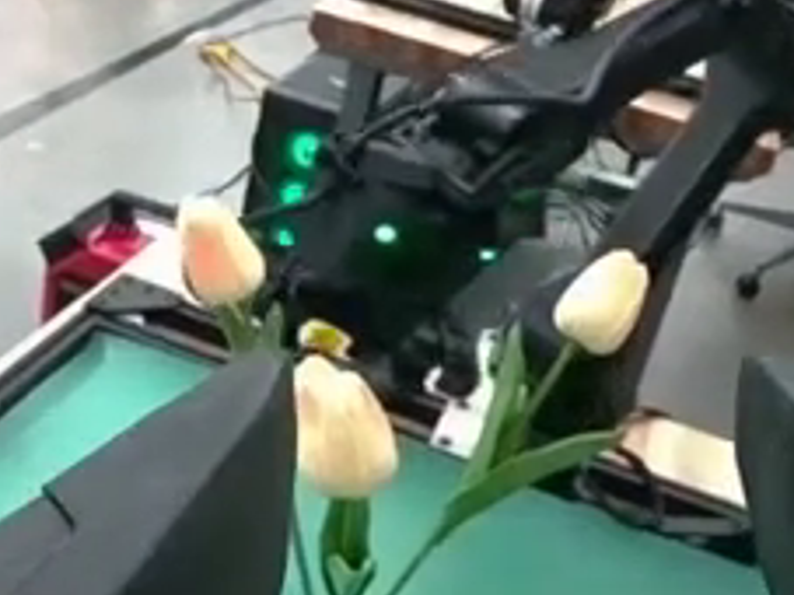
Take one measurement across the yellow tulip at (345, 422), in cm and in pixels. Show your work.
True span ≈ 4.5 cm
Endpoints: (343, 370), (350, 500)
Span in the image = √((350 - 343)² + (500 - 370)²) = 130 px
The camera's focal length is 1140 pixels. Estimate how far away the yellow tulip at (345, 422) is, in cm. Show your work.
Depth = focal length × true span / span in the image = 1140 × 4.5 / 130 = 39.5 cm
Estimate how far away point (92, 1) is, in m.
4.03
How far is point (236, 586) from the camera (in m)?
0.08
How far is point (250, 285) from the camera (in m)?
0.47
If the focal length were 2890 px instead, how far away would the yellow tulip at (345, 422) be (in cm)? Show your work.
Depth = focal length × true span / span in the image = 2890 × 4.5 / 130 = 100.0 cm
